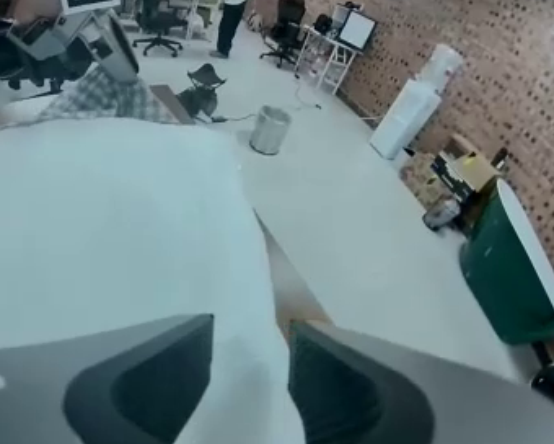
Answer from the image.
Question: Estimate the real-world distance between pixel <445, 17> and pixel <298, 247>.
Answer: 289 cm.

Question: Which is the closer of the two, pixel <478, 172> or pixel <461, 110>?
Answer: Pixel <478, 172>.

Question: Estimate the distance from the camera to pixel <445, 17>.
Answer: 186 cm.

Question: How far is pixel <298, 247> from where the picture was taken?
Answer: 142 cm.

Question: Which is nearer to us in this shot, pixel <359, 146> or pixel <193, 95>?
Answer: Pixel <193, 95>.

